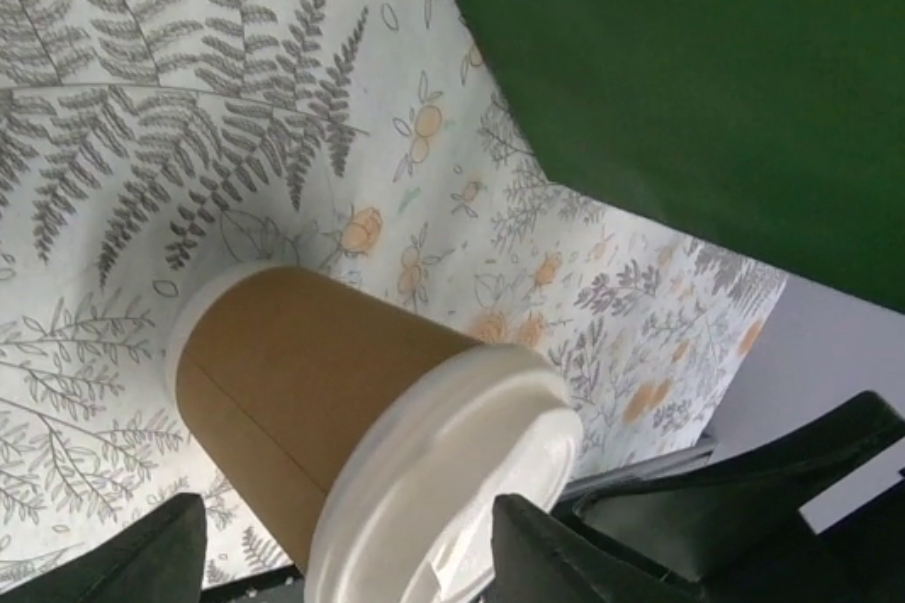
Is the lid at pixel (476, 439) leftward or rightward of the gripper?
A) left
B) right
B
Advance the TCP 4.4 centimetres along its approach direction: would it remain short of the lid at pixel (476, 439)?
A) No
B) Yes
A
